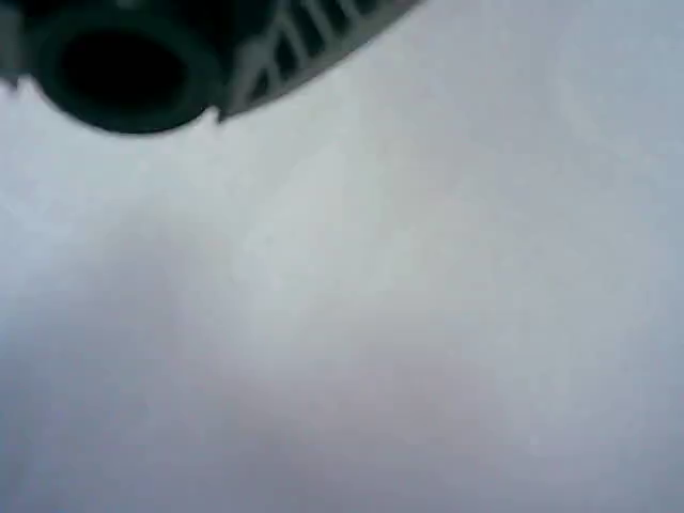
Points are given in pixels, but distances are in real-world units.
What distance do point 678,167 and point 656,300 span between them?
52mm

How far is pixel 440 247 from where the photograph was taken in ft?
0.57

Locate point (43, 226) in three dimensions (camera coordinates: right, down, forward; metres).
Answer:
(-0.107, -0.008, 0.179)

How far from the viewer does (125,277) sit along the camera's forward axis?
0.616 ft

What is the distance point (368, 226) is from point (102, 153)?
0.308 feet

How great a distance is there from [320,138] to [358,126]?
0.043 ft

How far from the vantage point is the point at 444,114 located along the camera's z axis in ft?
0.50

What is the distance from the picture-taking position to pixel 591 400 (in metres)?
0.20

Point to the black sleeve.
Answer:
[122, 67]

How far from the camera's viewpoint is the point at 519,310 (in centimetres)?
18.6

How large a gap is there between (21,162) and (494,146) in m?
0.16

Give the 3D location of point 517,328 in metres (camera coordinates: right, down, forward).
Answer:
(0.071, 0.031, 0.190)

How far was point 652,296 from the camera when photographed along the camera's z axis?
180mm

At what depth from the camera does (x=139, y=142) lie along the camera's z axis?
16.2 cm

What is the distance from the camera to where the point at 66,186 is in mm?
171
